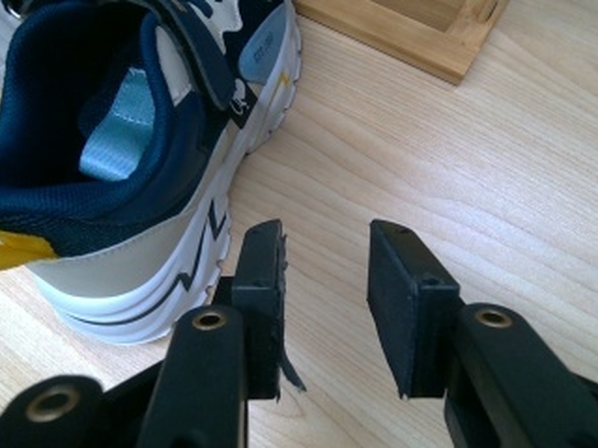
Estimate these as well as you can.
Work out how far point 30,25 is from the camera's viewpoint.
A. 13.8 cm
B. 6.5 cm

A

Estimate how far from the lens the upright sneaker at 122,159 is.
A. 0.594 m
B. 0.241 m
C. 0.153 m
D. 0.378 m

C

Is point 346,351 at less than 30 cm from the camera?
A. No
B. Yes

B

